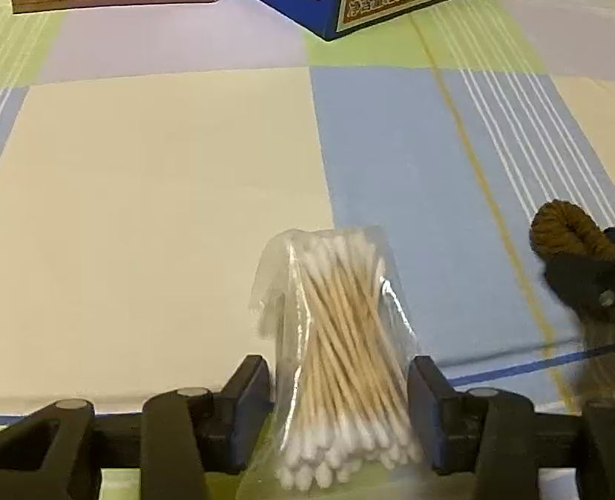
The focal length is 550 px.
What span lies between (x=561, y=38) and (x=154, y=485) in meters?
0.376

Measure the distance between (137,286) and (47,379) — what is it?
0.047m

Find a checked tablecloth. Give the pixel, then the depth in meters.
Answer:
(134, 210), 0.211 meters

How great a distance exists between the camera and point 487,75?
29.4 cm

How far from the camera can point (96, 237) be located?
20.2 centimetres

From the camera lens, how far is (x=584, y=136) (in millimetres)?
269

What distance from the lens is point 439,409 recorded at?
0.107 meters

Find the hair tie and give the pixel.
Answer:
[568,228]

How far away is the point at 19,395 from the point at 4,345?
2.1 cm

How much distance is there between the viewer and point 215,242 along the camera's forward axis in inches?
8.10

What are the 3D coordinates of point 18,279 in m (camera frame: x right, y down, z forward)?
(-0.108, 0.011, 0.187)

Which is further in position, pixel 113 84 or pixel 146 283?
pixel 113 84

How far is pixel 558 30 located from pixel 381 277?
28.4 cm

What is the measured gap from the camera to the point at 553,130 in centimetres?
26.9

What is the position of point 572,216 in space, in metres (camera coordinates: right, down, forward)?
(0.108, -0.013, 0.208)

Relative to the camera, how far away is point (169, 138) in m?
0.237

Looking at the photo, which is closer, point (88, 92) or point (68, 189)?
point (68, 189)

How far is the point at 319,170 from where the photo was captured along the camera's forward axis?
23.3 centimetres

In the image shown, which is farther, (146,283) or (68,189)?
(68,189)
